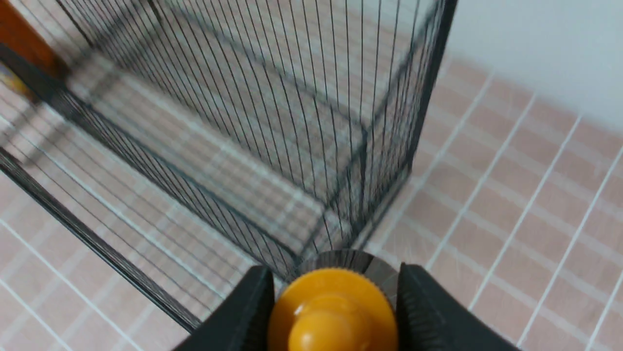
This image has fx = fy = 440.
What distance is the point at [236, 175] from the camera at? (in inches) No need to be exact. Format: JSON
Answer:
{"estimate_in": 19}
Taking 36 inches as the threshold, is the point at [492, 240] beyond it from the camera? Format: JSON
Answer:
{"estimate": false}
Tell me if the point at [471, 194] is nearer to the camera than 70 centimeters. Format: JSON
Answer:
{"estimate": true}
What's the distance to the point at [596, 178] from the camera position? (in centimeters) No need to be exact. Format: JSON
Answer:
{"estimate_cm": 44}
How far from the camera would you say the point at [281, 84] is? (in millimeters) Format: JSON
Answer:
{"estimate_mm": 535}
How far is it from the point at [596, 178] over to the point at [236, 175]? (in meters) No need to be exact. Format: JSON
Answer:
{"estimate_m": 0.37}
